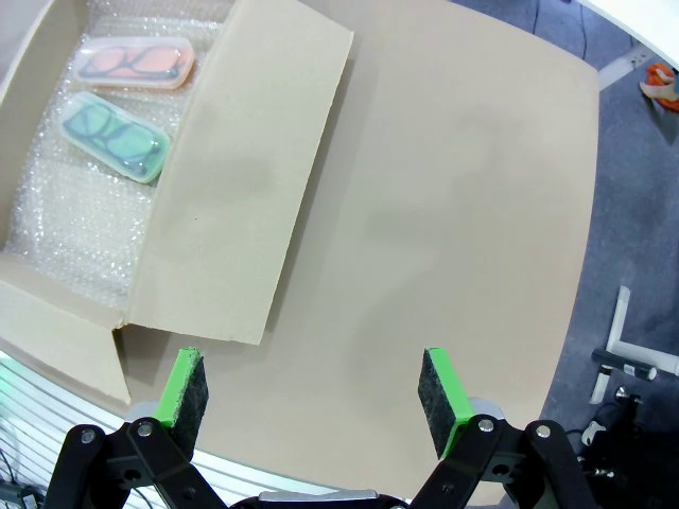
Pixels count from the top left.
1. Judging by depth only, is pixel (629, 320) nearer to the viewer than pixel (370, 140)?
no
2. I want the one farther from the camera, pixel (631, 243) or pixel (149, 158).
pixel (631, 243)
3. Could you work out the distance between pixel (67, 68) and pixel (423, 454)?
64.6 cm
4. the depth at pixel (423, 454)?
38.4 cm
